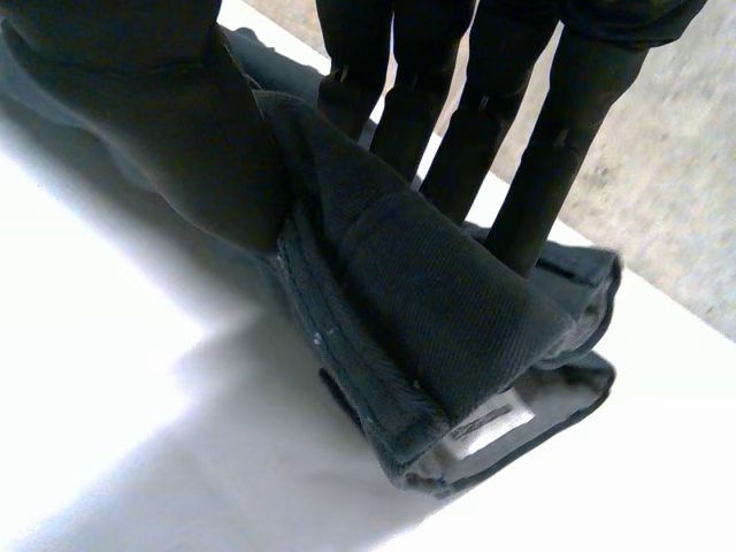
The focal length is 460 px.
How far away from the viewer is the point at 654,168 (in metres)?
0.51

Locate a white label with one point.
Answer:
(490, 424)

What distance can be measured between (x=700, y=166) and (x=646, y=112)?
0.08 meters

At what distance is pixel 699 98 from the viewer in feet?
1.54

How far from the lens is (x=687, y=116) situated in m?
0.48

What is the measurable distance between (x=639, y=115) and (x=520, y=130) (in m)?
0.13

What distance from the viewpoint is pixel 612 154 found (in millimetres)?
527

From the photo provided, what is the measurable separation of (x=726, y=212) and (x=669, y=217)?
0.05m

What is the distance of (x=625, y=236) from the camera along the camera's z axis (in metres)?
0.54

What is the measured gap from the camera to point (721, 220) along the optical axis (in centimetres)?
48.6

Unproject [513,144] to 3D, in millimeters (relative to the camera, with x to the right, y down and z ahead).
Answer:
(193, -165, 584)

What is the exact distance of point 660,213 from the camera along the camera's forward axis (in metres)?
0.52

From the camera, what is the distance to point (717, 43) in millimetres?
450

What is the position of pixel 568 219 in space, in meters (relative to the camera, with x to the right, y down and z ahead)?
(0.260, -0.067, 0.573)
